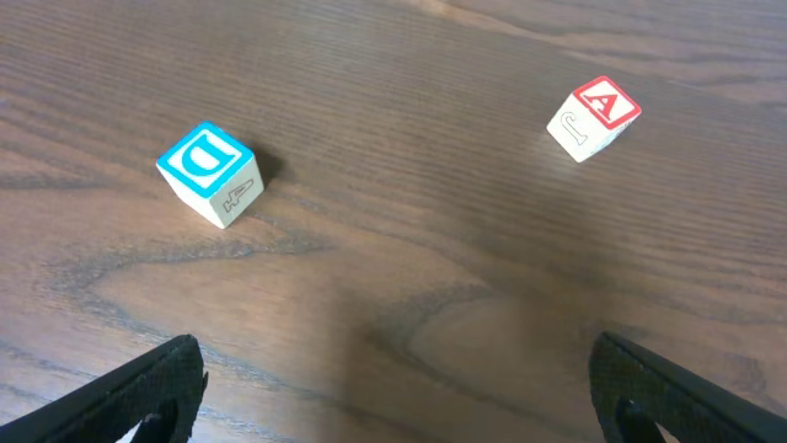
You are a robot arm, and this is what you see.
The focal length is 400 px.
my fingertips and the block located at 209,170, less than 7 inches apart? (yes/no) Yes.
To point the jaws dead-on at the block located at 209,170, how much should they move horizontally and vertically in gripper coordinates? 3.0 inches left, then 0.8 inches up.
